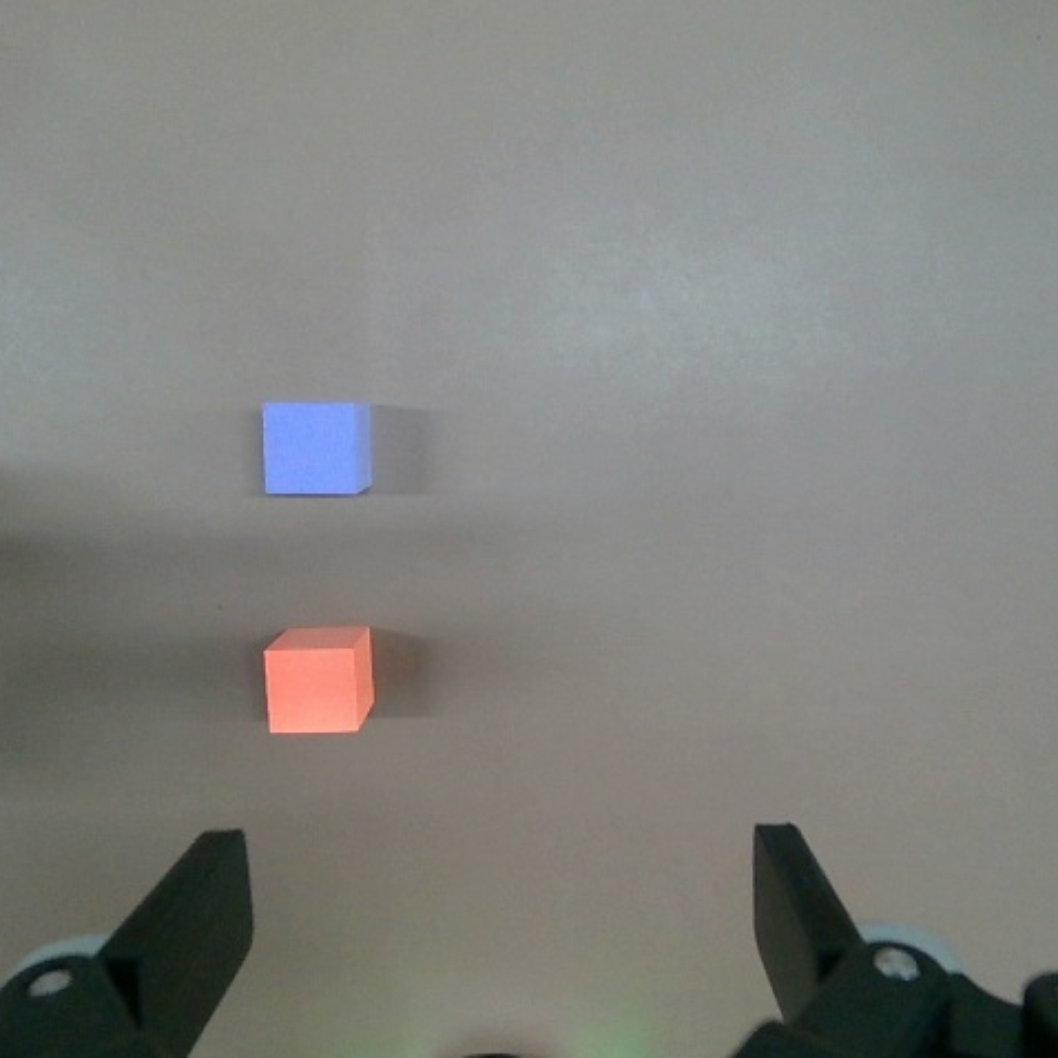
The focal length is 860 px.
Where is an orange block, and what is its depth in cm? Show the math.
Pixel: (319, 669)
Opposite edges: (318, 629), (318, 731)
Size in the image = 731 - 629 = 102 px
Actual size ~ 7.2 cm
Distance = focal length * actual size / size in the image = 860 * 7.2 / 102 = 60.7 cm
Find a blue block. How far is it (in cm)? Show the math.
Pixel: (315, 439)
Opposite edges: (317, 403), (317, 494)
Size in the image = 494 - 403 = 91 px
Actual size ~ 6.0 cm
Distance = focal length * actual size / size in the image = 860 * 6.0 / 91 = 56.7 cm
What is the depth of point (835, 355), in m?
0.62
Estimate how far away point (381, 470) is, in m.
0.63
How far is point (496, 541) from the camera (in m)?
0.64
